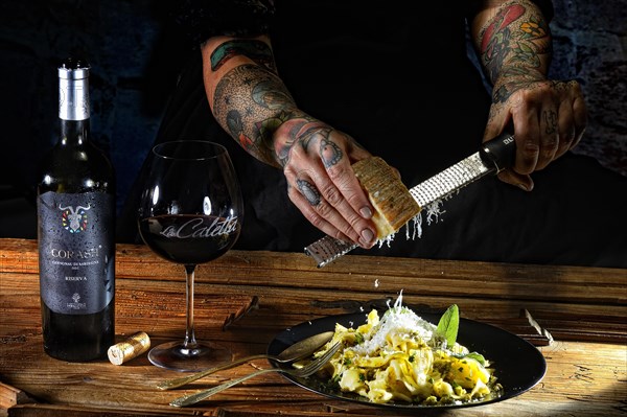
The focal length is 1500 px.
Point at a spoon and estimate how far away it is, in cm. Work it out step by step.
Location: (282, 358)
Edge pixels: (157, 386), (332, 336)
Span in pixels = sqrt((332 - 157)^2 + (386 - 336)^2) = 182 px
True span: about 18.2 cm
Depth = focal length * true span / span in pixels = 1500 * 18.2 / 182 = 150.0 cm
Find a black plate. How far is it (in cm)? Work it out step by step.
Location: (470, 334)
Edge pixels: (268, 347), (546, 364)
Span in pixels = sqrt((546 - 268)^2 + (364 - 347)^2) = 279 px
True span: about 28.0 cm
Depth = focal length * true span / span in pixels = 1500 * 28.0 / 279 = 150.5 cm
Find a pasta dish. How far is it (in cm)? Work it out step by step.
Location: (407, 361)
Edge pixels: (296, 363), (492, 371)
Span in pixels = sqrt((492 - 296)^2 + (371 - 363)^2) = 196 px
True span: about 18.5 cm
Depth = focal length * true span / span in pixels = 1500 * 18.5 / 196 = 141.6 cm
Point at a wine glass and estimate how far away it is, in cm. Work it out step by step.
Location: (190, 230)
Edge pixels: (188, 370), (190, 140)
Span in pixels = sqrt((190 - 188)^2 + (370 - 140)^2) = 230 px
True span: about 22.5 cm
Depth = focal length * true span / span in pixels = 1500 * 22.5 / 230 = 146.7 cm
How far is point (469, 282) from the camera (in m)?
1.721
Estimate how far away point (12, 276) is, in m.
1.689
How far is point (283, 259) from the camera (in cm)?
176.3
